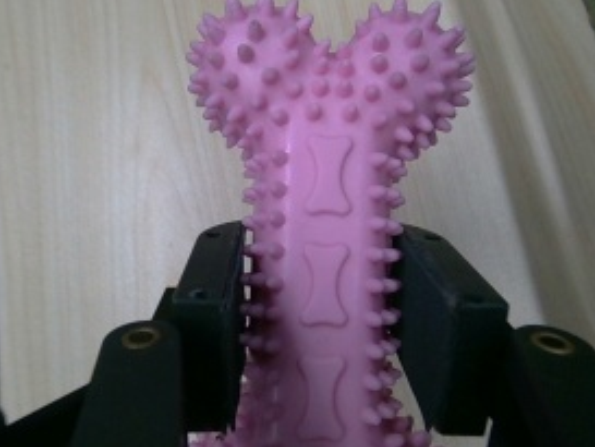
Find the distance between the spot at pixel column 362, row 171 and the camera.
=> 7.7 cm
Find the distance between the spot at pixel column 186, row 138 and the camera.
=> 17.7 cm
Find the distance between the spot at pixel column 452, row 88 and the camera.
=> 8.3 cm
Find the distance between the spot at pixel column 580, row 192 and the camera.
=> 16.2 cm
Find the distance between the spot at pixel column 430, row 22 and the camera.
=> 8.0 cm
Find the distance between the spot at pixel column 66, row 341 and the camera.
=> 16.3 cm
